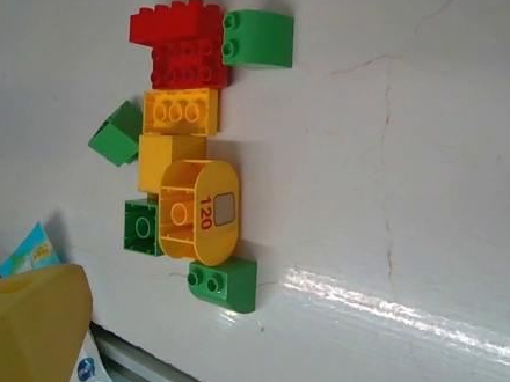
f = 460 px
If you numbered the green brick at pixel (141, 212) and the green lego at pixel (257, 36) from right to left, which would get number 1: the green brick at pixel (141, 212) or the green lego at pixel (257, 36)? The green lego
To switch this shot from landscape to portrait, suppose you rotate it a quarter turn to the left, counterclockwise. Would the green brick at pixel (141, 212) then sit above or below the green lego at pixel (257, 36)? Below
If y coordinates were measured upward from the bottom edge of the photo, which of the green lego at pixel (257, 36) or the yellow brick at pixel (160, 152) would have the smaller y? The yellow brick
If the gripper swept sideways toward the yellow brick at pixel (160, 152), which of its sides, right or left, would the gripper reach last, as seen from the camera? Left
